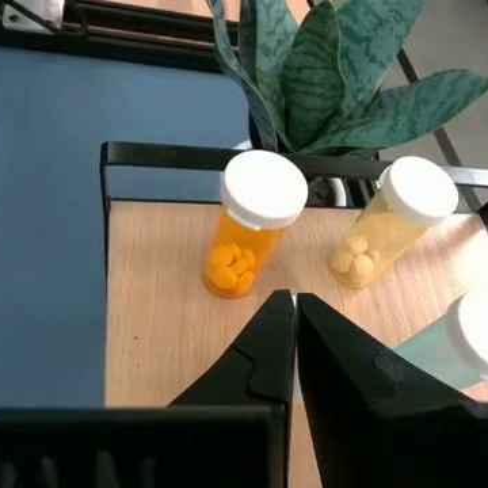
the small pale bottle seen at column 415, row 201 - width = 2cm
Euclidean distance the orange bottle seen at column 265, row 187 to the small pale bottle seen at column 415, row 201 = 5cm
